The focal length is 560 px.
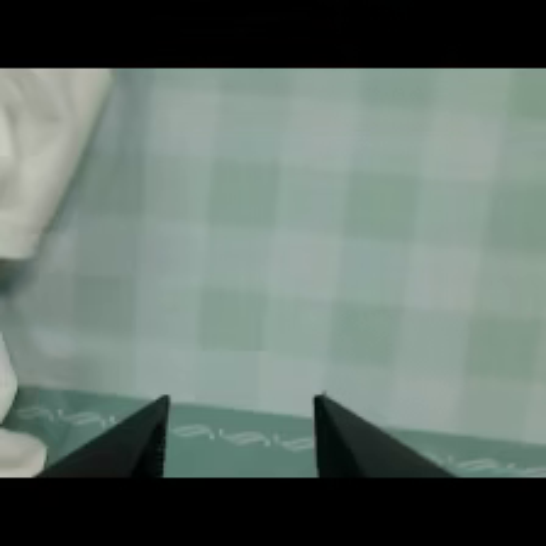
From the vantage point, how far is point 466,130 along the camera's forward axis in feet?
1.02

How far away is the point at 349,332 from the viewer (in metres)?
0.33

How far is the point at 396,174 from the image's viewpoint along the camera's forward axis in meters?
0.32

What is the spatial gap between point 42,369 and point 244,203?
6.59 inches

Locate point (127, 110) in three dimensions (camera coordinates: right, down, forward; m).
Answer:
(-0.063, -0.112, 0.325)

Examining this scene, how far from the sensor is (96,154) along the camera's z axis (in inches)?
13.01

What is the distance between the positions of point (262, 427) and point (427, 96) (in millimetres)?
216

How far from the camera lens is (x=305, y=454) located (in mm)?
351

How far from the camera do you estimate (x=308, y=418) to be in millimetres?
347

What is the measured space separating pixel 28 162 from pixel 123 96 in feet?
0.23

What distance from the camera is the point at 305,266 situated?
1.083ft

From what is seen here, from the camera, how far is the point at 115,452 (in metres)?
0.14

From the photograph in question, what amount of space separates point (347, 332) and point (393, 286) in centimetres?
3.8

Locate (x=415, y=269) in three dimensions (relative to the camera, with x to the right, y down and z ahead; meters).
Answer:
(0.104, -0.020, 0.324)

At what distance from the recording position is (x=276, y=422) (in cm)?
34.9

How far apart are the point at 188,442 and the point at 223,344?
6.9cm

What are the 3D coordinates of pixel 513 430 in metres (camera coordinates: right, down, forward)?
(0.164, 0.075, 0.334)

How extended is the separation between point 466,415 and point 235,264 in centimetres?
16.5
